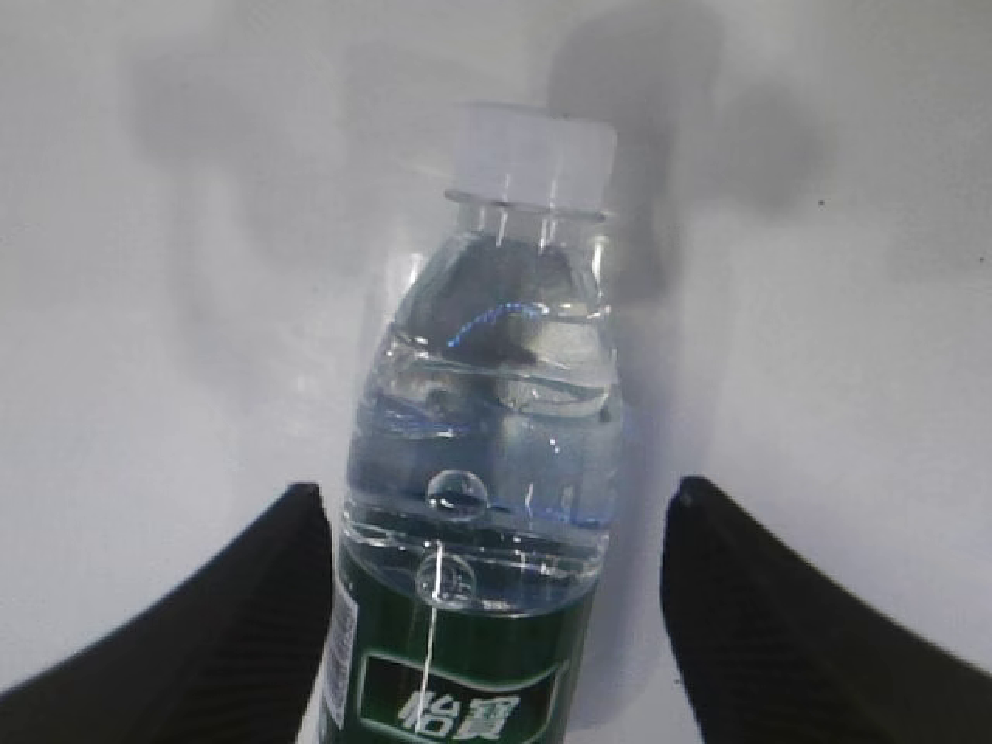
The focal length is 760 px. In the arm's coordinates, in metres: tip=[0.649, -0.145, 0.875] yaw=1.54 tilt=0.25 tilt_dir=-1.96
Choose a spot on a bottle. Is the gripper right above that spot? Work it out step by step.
Bottle: at (484, 458)
Where the gripper would land: (520, 428)
Offset right in the picture: about -0.006 m
Offset up in the picture: about -0.006 m
Picture right, in the arm's axes = (cos(yaw), sin(yaw)) = (cos(1.54), sin(1.54)) = (0.031, 1.000)
Picture up, in the arm's axes = (-sin(yaw), cos(yaw)) = (-1.000, 0.031)
Move = offset right * picture right + offset up * picture up = -0.006 * (0.031, 1.000) + (-0.006) * (-1.000, 0.031) = (0.006, -0.006) m
Goal = tip + move = (0.649, -0.145) + (0.006, -0.006) = (0.655, -0.151) m
Length of the move = sqrt(0.006^2 + (-0.006)^2) = 0.008 m
Lined up (within 0.02 m)? 0.008 < 0.02, so yes
